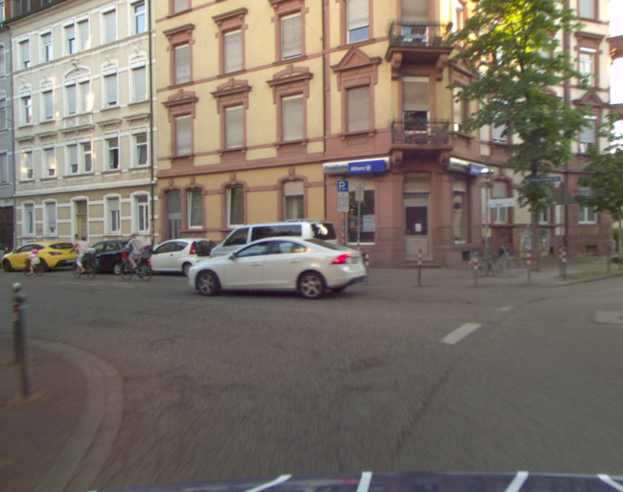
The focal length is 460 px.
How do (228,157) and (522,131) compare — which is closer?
(522,131)

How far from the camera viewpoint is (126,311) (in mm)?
10573

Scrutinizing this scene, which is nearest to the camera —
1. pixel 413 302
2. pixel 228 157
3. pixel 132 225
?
pixel 413 302

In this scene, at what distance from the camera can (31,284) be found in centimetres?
1778

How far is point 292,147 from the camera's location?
20392mm

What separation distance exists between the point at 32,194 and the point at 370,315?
29.4 meters

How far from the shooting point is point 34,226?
31946 mm

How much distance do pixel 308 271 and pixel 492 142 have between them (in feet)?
44.8

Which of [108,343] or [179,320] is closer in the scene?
[108,343]

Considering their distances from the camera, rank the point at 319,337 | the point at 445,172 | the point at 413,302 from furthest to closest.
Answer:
1. the point at 445,172
2. the point at 413,302
3. the point at 319,337

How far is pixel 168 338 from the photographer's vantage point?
25.6 ft

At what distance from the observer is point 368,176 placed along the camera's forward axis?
18.6 metres

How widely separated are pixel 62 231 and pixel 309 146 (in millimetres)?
18404

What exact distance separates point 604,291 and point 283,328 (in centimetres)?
901

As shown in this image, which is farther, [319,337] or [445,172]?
[445,172]

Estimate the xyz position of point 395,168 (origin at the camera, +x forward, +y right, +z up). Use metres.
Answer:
(17.42, 3.34, 2.99)

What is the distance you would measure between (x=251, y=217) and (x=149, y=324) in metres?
13.1

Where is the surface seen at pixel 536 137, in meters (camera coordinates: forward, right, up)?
(13.96, 7.28, 3.48)

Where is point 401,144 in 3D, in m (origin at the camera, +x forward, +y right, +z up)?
(17.21, 3.50, 3.85)

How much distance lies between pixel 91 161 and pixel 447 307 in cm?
2503

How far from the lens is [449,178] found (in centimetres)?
1784

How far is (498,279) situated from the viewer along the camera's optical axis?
47.3ft

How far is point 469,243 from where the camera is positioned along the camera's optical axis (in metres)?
19.1
